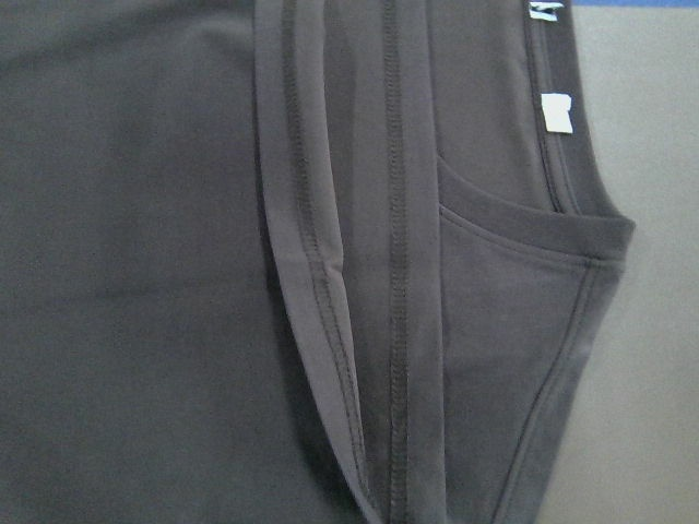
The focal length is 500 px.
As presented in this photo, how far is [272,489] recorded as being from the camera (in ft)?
0.643

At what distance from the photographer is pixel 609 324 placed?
0.209 m

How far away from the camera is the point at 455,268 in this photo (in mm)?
215

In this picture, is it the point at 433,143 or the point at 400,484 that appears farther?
the point at 433,143

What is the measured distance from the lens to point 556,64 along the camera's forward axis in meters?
0.236

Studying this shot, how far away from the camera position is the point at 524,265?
214 mm

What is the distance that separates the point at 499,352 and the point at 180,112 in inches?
7.00

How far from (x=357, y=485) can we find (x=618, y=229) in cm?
15.0

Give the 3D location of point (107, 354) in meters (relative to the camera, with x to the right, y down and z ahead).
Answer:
(-0.101, 0.039, 0.210)

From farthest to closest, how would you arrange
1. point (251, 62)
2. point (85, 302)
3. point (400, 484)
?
point (251, 62)
point (85, 302)
point (400, 484)

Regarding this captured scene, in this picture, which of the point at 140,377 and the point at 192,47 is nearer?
the point at 140,377

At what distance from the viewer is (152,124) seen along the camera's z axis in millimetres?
234

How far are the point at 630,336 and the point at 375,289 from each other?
0.350 ft

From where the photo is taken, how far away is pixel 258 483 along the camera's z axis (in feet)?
0.645

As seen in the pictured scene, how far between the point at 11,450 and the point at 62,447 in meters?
0.021

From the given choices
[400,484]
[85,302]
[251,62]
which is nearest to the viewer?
[400,484]

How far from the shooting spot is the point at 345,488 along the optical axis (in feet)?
0.640

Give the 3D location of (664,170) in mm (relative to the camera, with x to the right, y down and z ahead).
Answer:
(140, -40, 224)

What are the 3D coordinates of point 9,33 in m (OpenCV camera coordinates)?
(-0.170, -0.113, 0.249)

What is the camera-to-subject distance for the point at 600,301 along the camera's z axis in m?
0.209

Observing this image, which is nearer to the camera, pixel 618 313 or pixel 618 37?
pixel 618 313

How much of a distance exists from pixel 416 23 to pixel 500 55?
43 millimetres

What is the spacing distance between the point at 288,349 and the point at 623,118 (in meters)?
0.183
